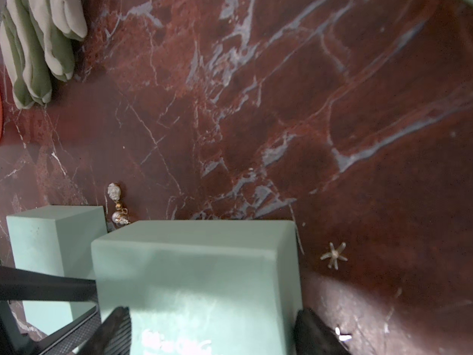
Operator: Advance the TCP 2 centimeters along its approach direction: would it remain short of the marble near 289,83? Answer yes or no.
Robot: Yes.
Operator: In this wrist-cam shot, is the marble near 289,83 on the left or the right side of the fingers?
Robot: right
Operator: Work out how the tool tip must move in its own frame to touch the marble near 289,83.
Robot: Right 3.3 centimeters, up 7.1 centimeters, forward 4.9 centimeters.
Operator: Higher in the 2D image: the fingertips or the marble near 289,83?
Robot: The marble near 289,83.
